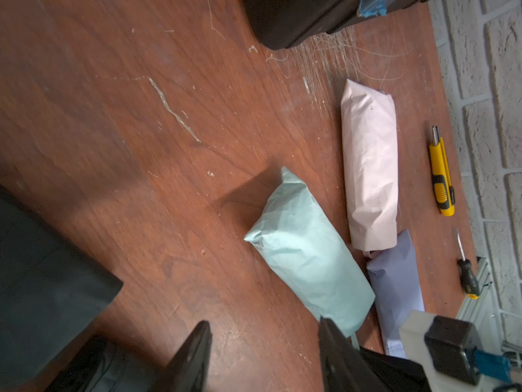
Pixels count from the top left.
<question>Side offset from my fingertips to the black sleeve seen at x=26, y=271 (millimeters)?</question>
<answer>116 mm to the left or so.</answer>
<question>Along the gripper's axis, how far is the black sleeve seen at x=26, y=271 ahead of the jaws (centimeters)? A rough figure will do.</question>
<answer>Roughly 2 cm.</answer>
